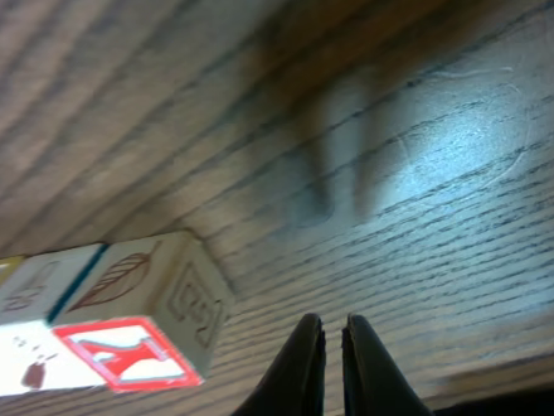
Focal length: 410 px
The breadth of the leaf-marked block @ x=140, y=320 is about 0.04m.
From the lens, the leaf-marked block @ x=140, y=320 is about 0.09m away.
